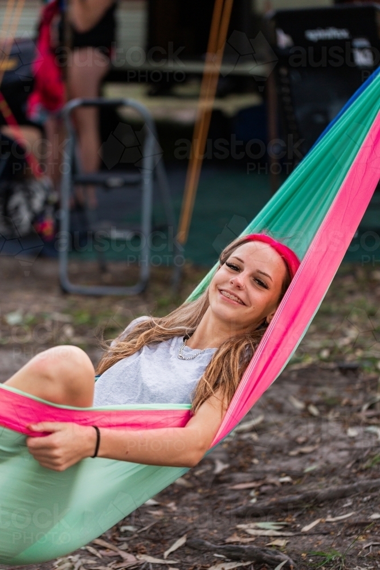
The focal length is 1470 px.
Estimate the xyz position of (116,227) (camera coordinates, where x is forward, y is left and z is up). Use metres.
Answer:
(10.09, 0.50, 0.39)

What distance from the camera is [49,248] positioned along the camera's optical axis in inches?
383

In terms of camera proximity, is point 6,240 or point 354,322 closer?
point 354,322

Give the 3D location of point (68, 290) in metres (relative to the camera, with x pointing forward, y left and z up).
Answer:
(8.15, 0.67, -0.03)

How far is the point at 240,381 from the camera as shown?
3.37 meters

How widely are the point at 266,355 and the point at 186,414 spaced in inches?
10.3

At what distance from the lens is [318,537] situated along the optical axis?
3.98 meters

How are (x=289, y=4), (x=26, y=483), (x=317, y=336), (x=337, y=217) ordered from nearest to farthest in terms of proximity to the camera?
(x=26, y=483) → (x=337, y=217) → (x=317, y=336) → (x=289, y=4)

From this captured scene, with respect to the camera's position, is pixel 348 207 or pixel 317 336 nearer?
pixel 348 207

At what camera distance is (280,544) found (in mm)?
3941

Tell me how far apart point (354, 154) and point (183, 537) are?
1.17 metres

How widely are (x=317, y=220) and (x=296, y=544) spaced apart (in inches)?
36.8

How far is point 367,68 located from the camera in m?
7.27

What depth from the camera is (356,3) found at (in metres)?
7.32

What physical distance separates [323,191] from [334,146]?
0.14 meters

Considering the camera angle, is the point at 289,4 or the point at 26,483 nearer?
the point at 26,483

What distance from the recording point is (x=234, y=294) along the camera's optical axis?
3.60m

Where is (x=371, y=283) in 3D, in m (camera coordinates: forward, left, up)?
(8.34, -1.03, 0.01)

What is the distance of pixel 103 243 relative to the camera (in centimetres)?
1029

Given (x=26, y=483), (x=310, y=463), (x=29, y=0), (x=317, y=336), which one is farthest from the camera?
(x=29, y=0)

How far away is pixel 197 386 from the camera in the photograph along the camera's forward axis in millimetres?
3371

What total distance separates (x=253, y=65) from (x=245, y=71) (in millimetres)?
402

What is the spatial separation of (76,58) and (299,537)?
6.31 m
